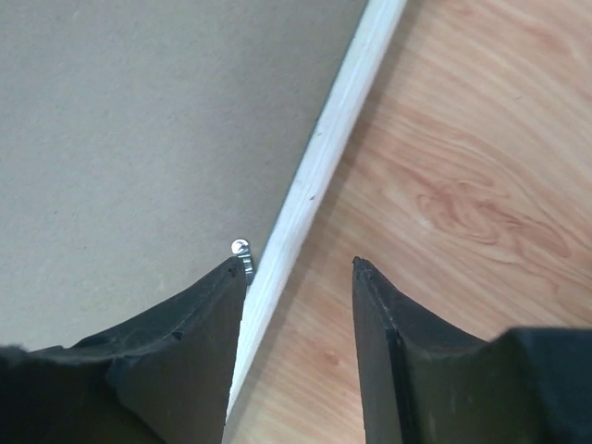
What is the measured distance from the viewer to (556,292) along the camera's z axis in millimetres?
199

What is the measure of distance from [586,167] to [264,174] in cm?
15.8

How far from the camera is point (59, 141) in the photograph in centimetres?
19.5

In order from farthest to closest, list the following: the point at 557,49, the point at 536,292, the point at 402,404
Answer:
1. the point at 536,292
2. the point at 557,49
3. the point at 402,404

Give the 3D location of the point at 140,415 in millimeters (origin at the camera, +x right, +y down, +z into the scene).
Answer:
(-24, 30, 62)

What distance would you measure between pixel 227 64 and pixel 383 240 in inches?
4.51

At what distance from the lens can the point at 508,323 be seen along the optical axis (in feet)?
0.670

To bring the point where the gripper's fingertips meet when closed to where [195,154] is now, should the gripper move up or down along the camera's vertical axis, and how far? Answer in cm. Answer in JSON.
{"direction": "up", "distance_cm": 5.0}

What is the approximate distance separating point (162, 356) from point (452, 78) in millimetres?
178

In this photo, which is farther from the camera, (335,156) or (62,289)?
(62,289)

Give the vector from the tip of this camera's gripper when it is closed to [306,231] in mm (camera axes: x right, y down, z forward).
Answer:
(6, -12, 45)

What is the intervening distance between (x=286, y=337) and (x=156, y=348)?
15.3cm

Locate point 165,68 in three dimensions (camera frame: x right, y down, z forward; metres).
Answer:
(-0.061, -0.072, 0.187)

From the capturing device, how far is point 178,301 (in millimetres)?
100

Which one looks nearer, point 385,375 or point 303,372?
point 385,375

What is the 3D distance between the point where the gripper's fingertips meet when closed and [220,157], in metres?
0.074

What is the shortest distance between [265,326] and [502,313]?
0.408 feet

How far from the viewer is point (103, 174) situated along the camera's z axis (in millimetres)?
196

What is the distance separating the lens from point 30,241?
20.5 cm

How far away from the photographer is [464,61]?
0.184 m

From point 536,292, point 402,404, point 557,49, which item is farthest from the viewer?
point 536,292

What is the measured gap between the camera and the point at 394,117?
0.628 ft

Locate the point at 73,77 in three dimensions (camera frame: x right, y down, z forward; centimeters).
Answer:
(-10.5, -6.8, 18.9)

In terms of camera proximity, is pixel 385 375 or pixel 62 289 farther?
pixel 62 289

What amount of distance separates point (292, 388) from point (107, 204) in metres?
0.138

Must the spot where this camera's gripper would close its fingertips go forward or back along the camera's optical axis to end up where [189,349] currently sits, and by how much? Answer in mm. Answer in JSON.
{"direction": "back", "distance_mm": 65}

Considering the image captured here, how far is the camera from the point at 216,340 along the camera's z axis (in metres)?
0.108
